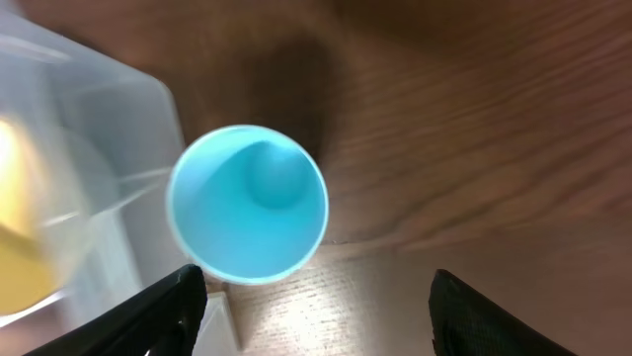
> checking depth order, point 281,240 or point 126,226 nearer the camera?
point 281,240
